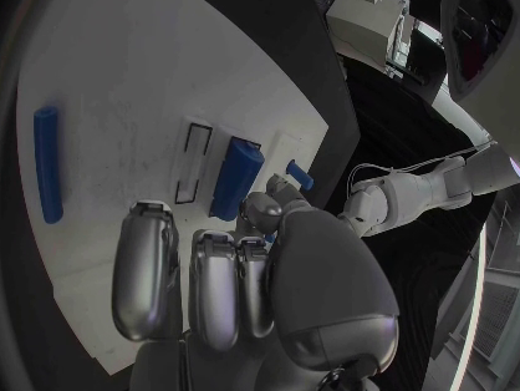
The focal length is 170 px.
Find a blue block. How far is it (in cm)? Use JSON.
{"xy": [243, 162], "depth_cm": 13.4}
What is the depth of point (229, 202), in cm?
15.0
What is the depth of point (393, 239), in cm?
99.9
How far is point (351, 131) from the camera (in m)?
0.460
